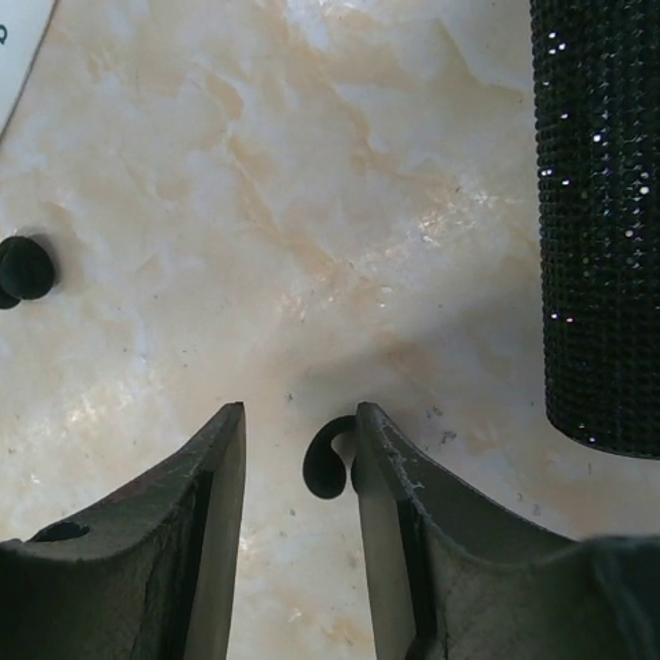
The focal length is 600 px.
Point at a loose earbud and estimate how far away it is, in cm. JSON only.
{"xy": [25, 270], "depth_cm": 18.6}
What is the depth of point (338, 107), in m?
0.147
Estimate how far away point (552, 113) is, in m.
0.106
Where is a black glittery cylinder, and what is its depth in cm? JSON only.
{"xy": [659, 220], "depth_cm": 9.8}
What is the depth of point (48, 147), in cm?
18.5
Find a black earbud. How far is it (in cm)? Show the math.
Location: (326, 458)
Edges: (319, 499), (334, 419)
Size in the image = √((334 − 319)² + (499 − 419)²) = 81 px
Physical size ≈ 2.2 cm
Depth = focal length × physical size / size in the image = 600 × 2.2 / 81 = 16.3 cm
